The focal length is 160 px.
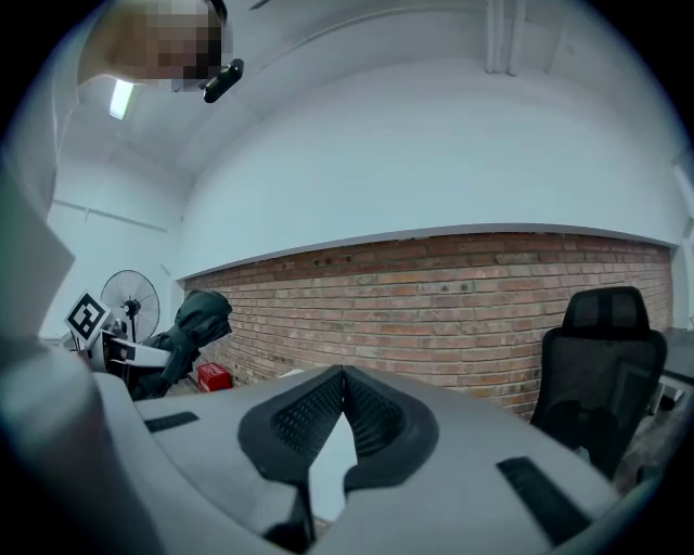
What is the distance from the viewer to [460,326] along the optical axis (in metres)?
0.592

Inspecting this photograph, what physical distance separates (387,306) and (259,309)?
0.834 meters

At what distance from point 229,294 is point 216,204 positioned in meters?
0.903

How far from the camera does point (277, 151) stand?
0.976m

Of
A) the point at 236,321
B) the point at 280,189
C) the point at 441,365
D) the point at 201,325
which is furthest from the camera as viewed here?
the point at 236,321

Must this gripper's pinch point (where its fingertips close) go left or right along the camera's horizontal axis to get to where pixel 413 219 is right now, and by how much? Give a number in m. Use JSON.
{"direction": "right", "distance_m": 0.260}

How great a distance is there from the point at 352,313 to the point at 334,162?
79.5 cm

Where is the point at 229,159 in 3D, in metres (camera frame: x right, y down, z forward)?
(-1.290, -1.305, 1.317)

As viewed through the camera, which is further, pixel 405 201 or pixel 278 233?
pixel 278 233

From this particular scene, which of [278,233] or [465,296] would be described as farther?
[278,233]

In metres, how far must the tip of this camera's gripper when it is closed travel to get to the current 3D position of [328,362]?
0.790

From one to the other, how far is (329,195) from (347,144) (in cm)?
33.7

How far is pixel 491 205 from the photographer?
1.551 feet

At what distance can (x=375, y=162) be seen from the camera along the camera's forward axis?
672 millimetres

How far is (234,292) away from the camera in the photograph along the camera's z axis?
1161 mm

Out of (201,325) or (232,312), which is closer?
(201,325)

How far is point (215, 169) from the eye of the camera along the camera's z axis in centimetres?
146.0

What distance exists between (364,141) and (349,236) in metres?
0.549

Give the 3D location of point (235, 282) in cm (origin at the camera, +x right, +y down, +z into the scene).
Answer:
(-89.7, 2.3, 116.6)

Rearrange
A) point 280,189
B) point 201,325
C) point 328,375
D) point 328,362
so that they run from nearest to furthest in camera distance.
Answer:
point 328,375
point 201,325
point 328,362
point 280,189

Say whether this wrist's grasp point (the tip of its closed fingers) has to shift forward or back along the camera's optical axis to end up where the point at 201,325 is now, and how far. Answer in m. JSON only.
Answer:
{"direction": "forward", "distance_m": 0.104}

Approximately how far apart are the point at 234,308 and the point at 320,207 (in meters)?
1.031

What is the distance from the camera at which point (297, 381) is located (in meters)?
0.080

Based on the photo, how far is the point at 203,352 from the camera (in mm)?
1342

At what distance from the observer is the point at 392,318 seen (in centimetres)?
70.7

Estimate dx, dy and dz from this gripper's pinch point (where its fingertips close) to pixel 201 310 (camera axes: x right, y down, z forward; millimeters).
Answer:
(-237, -1, 110)

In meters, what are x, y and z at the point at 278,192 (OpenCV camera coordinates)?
(-0.429, -0.536, 0.895)
